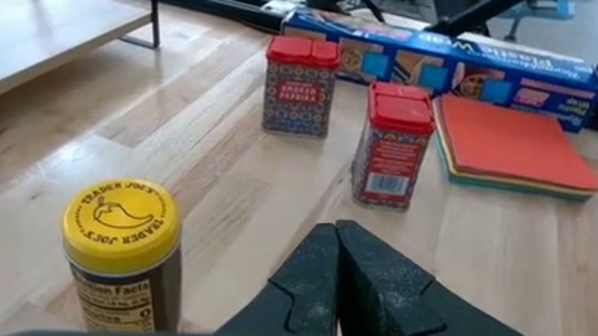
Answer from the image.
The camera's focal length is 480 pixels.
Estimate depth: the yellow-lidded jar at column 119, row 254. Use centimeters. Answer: Roughly 18.8 cm.
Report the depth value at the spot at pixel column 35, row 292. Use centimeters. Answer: That's 28.9 cm.
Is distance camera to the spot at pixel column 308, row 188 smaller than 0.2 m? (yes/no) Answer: no
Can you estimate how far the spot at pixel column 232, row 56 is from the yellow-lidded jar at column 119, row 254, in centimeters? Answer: Just about 43.8 cm.
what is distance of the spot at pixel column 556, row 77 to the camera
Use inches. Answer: Estimated at 20.0 in.
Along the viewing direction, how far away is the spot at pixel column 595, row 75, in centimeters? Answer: That's 53.5 cm.
